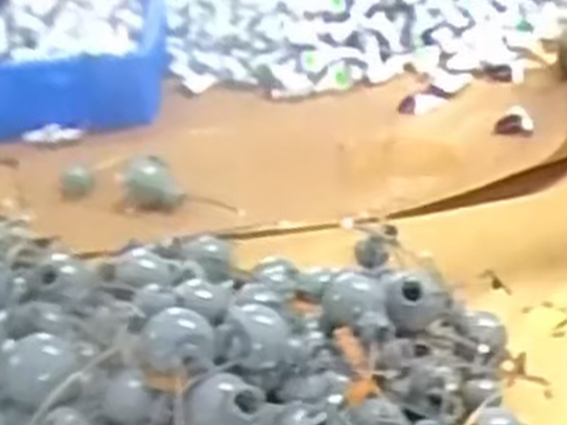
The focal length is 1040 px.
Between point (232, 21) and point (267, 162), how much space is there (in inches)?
8.82

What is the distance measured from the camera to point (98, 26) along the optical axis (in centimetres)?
105.6

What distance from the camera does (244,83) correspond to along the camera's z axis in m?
1.075

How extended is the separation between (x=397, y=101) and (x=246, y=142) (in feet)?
0.464

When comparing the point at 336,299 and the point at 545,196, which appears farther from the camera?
the point at 545,196

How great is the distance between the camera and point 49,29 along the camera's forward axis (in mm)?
1024

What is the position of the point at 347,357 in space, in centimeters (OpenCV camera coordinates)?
(3.5, 7.9, 57.1)

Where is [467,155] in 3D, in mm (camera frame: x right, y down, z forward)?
(150, -47, 847)

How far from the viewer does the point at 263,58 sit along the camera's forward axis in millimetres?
1078

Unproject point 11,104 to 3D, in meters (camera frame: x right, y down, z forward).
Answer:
(-0.246, -0.097, 1.023)

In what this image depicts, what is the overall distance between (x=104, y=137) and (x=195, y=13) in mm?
190

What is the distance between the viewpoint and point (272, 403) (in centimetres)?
52.5

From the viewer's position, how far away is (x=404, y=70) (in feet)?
3.442

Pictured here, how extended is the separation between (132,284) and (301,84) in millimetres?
468

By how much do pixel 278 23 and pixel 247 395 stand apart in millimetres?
647

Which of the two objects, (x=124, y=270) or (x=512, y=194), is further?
(x=512, y=194)

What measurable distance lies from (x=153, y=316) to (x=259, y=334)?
5.7 centimetres

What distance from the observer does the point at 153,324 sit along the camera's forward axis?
0.541 metres

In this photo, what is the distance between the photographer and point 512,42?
1074 millimetres

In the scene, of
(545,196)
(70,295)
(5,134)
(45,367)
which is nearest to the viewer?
(45,367)

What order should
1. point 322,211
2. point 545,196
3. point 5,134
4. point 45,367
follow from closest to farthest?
point 45,367
point 545,196
point 322,211
point 5,134

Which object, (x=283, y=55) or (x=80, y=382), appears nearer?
(x=80, y=382)

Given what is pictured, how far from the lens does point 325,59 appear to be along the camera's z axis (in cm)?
104.2
